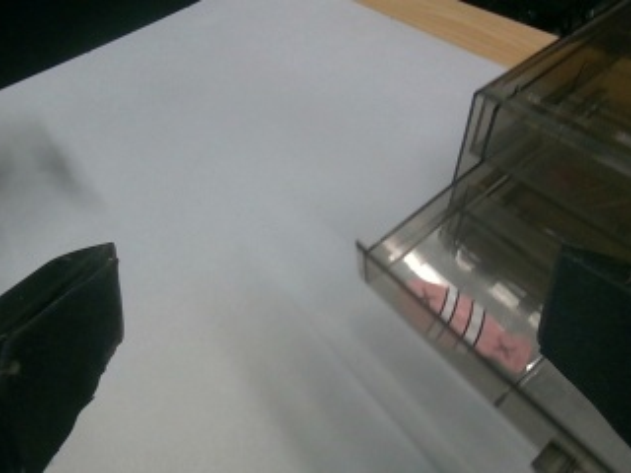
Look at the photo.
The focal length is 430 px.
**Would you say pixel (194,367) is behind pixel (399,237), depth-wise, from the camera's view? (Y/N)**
Y

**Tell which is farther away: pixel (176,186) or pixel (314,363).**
pixel (176,186)

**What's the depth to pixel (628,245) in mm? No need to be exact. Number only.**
165

